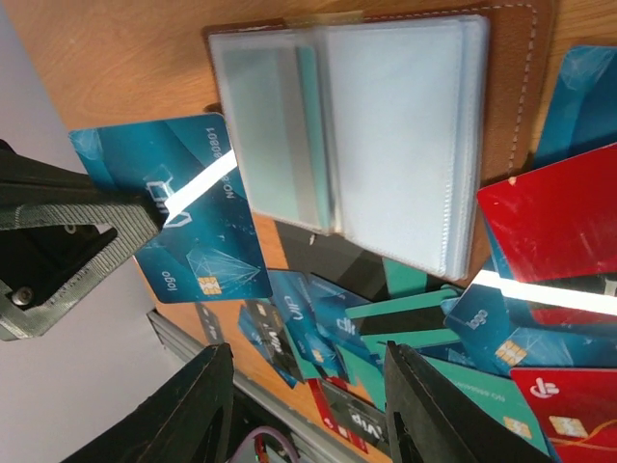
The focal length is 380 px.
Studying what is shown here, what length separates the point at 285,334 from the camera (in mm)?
314

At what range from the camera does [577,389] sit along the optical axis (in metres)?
0.14

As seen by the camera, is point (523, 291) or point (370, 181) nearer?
point (523, 291)

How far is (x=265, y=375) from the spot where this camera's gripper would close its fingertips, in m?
0.34

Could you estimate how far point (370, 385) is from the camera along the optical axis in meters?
0.25

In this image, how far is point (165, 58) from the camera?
0.25m

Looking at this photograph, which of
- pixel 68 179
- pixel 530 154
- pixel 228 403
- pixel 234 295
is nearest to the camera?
pixel 228 403

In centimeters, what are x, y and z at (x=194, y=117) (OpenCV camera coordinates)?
(-3.5, -3.5, 11.8)

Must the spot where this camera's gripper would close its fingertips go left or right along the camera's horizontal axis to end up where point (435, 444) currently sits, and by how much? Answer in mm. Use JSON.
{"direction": "right", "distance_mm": 21}

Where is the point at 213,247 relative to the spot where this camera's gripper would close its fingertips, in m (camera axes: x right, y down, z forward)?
(-0.037, -0.027, 0.053)

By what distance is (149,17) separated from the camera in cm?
24.2

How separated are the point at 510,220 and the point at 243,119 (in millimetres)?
132

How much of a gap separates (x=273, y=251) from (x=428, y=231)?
0.453 ft

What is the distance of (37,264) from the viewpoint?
15.1 centimetres

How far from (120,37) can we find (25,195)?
0.21 m

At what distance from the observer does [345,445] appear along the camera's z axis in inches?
13.70

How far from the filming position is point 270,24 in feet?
0.56

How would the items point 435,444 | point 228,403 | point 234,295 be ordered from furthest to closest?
point 234,295
point 228,403
point 435,444

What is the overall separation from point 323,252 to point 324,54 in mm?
113

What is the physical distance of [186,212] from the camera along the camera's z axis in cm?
14.0

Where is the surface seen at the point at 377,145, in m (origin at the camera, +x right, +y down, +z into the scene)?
(0.028, -0.033, 0.149)

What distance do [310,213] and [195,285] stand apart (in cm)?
6.8

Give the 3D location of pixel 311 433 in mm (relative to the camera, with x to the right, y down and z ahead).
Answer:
(6, 213, 392)

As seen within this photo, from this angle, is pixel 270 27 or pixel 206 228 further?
pixel 270 27

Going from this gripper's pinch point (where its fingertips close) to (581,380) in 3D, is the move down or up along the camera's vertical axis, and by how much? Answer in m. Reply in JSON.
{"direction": "down", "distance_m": 0.020}

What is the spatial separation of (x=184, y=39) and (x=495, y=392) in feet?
0.82

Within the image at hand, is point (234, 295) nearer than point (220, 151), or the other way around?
point (220, 151)
